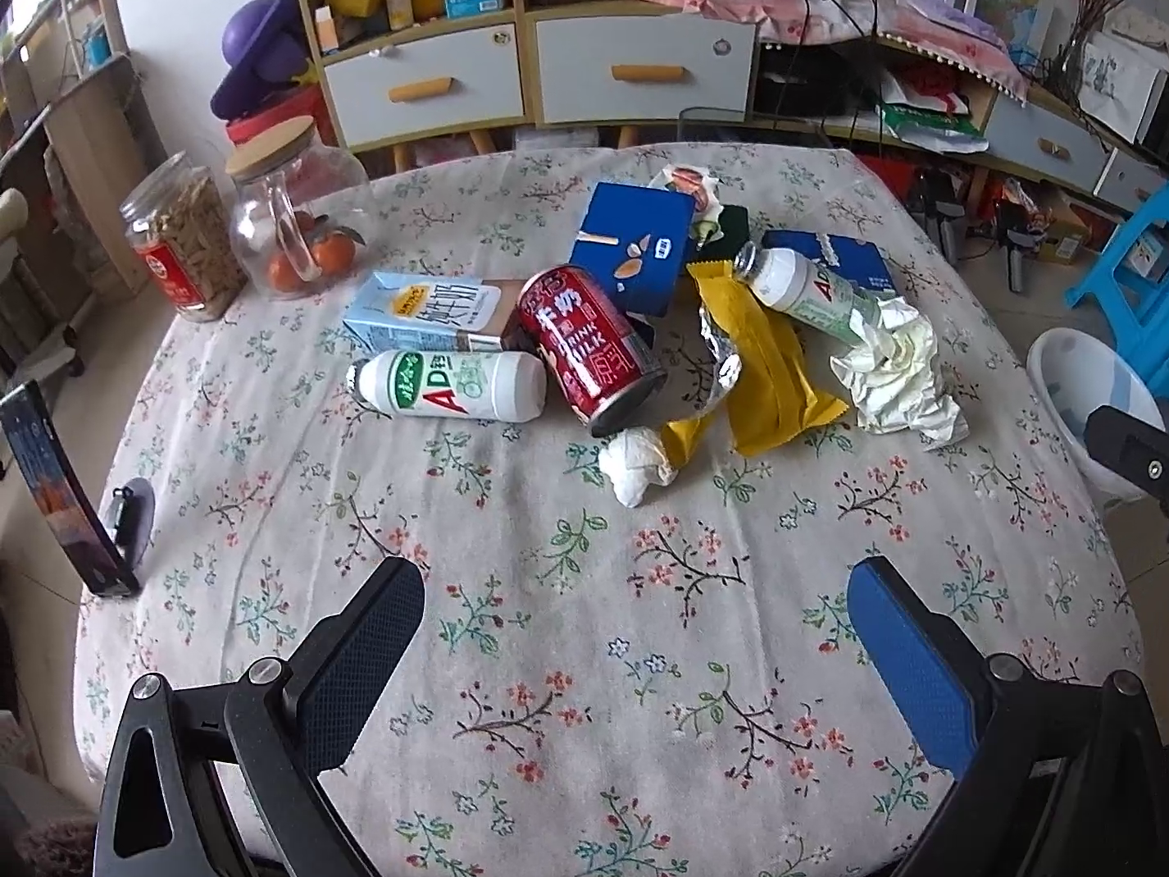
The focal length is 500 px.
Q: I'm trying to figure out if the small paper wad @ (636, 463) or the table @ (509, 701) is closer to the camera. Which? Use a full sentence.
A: When the small paper wad @ (636, 463) and the table @ (509, 701) are compared by distance to the camera, the closer is the table.
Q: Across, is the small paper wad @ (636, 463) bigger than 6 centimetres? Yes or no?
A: no
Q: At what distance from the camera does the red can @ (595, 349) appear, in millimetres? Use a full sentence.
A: In this image, the depth of the red can @ (595, 349) is roughly 250 millimetres.
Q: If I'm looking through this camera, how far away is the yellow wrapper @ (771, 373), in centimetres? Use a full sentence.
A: The yellow wrapper @ (771, 373) appears at a camera distance of 27.0 centimetres.
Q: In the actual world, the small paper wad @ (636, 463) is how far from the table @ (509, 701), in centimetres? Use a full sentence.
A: distance from the small paper wad @ (636, 463) to the table @ (509, 701) is roughly 13.3 centimetres
